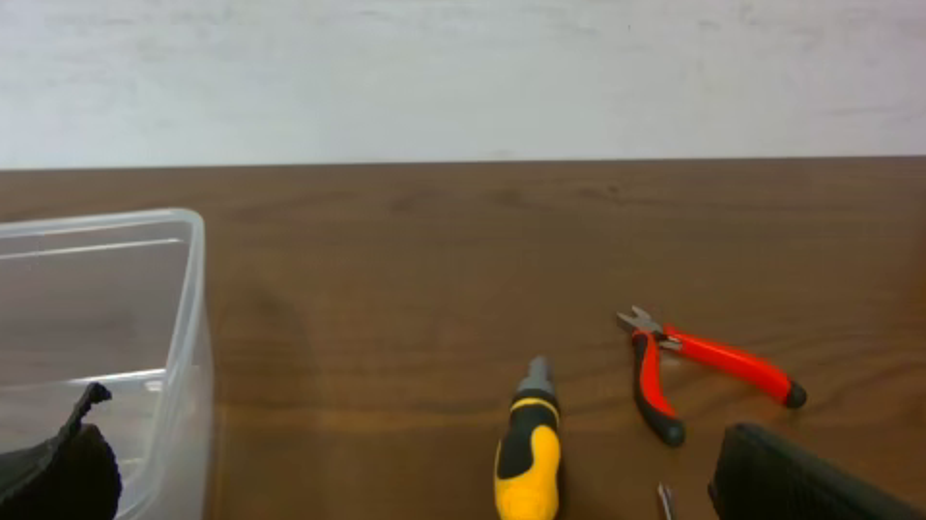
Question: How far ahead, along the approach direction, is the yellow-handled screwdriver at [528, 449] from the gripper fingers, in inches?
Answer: 6 inches along the approach axis.

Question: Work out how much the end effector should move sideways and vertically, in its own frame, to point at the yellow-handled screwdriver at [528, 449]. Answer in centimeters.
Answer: Go 5 centimeters to the right and 12 centimeters down.

